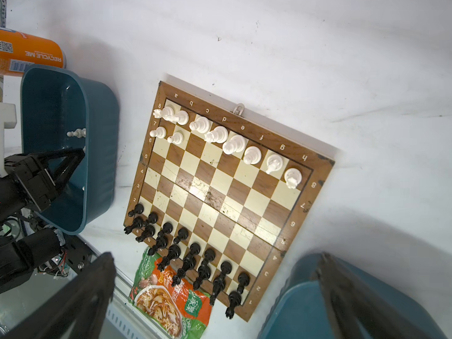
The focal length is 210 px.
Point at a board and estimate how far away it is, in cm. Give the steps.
Location: (241, 213)
Edge pixels: (138, 164), (292, 241)
Size in the image = sqrt((292 - 138)**2 + (241 - 164)**2) = 172 px
Actual size ~ 23.9 cm
Distance from the camera = focal length * actual size / size in the image = 210 * 23.9 / 172 = 29.2 cm
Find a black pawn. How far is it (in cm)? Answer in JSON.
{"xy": [148, 232], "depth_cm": 32.4}
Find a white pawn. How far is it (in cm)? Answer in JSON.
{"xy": [216, 136], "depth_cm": 25.6}
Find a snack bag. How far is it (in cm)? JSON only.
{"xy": [179, 307], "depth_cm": 33.3}
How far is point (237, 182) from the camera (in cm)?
26.5
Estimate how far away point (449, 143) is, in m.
0.192
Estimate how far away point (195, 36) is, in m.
0.277
